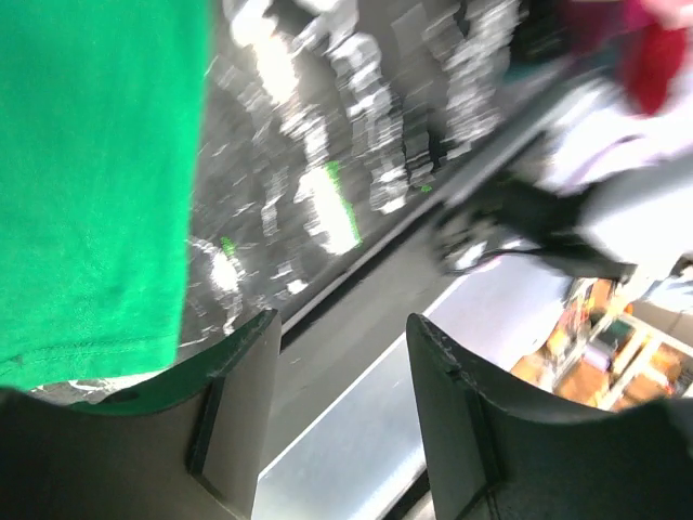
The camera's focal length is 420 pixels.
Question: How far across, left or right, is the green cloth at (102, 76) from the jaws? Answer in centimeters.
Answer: Something like 9.6 centimeters to the left.

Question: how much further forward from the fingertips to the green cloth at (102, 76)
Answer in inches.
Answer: Roughly 3.2 inches.

